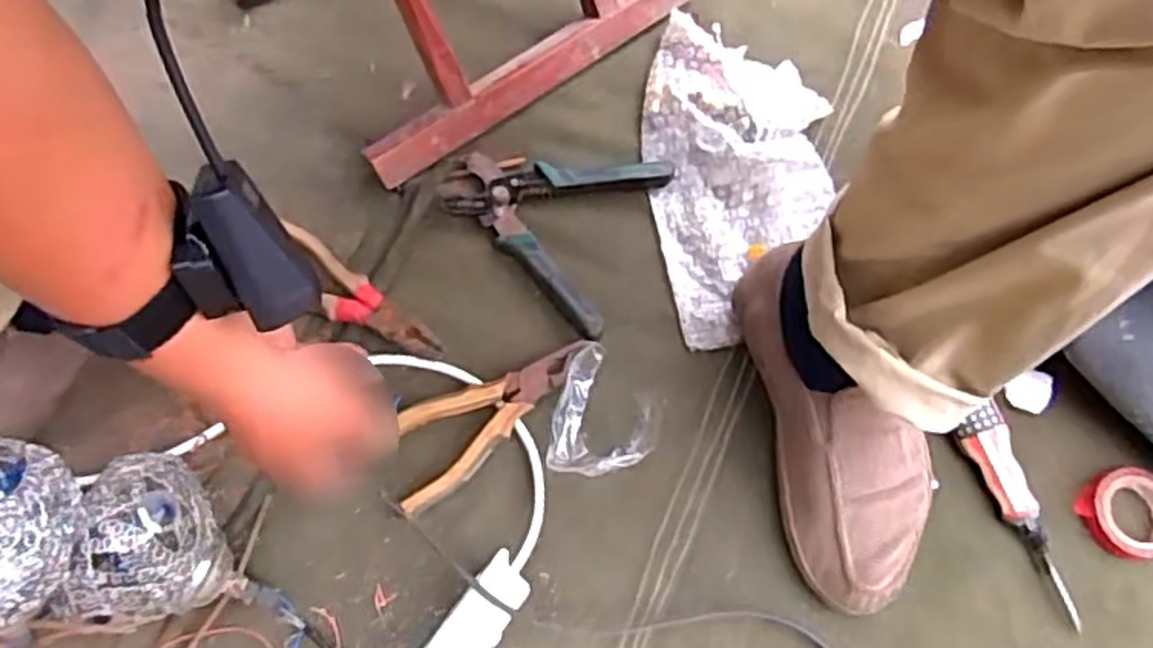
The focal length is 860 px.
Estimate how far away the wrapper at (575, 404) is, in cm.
60.2
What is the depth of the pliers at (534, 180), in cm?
64.9
